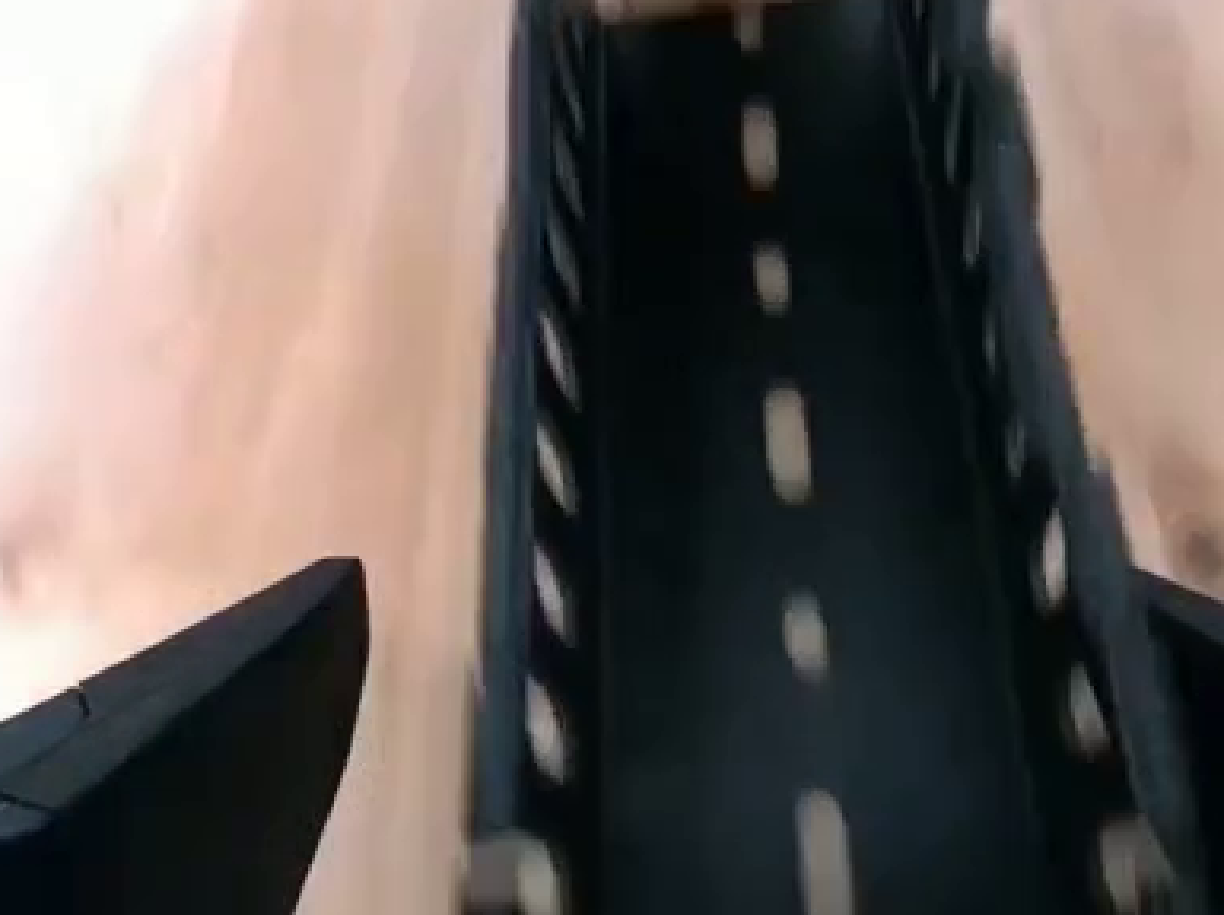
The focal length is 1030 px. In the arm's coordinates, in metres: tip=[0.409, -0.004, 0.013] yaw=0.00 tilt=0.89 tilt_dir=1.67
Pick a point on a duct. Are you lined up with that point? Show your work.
Duct: pixel (783, 487)
Spot straight below the gripper: (746, 647)
Gap right in the image: about 0.005 m
Gap up in the image: about 0.020 m
Image right, in the arm's axes = (cos(yaw), sin(yaw)) = (cos(0.00), sin(0.00)) = (1.000, 0.000)
Image up, in the arm's axes = (-sin(yaw), cos(yaw)) = (0.000, 1.000)
Move = gap right * image right + gap up * image up = 0.005 * (1.000, 0.000) + 0.020 * (0.000, 1.000) = (0.005, 0.020) m
New position = tip + move = (0.409, -0.004) + (0.005, 0.020) = (0.414, 0.016) m
Length of the move = sqrt(0.005^2 + 0.020^2) = 0.021 m
Lined up (within 0.02 m)? 0.021 >= 0.02, so no
